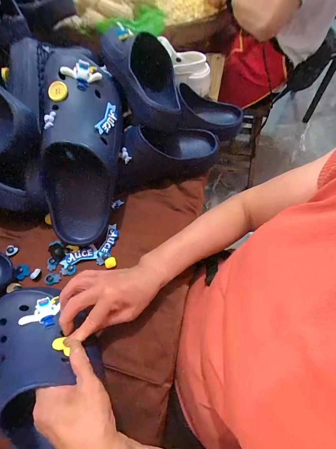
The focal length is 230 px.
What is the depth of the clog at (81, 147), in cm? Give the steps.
Opposite edges: (81, 48), (81, 246)
Physical span ≈ 33.3 cm
Span in the image = 246 − 48 = 198 px
Depth = focal length × physical span / span in the image = 230 × 33.3 / 198 = 38.7 cm
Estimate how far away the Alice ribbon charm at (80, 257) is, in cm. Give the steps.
Opposite edges: (59, 262), (98, 251)
Physical span ≈ 7.0 cm
Span in the image = √((98 − 59)² + (262 − 251)²) = 41 px
Depth = focal length × physical span / span in the image = 230 × 7.0 / 41 = 39.3 cm
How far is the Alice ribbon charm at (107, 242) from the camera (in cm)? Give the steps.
Opposite edges: (116, 224), (99, 265)
Physical span ≈ 7.8 cm
Span in the image = √((116 − 99)² + (265 − 224)²) = 44 px
Depth = focal length × physical span / span in the image = 230 × 7.8 / 44 = 40.8 cm
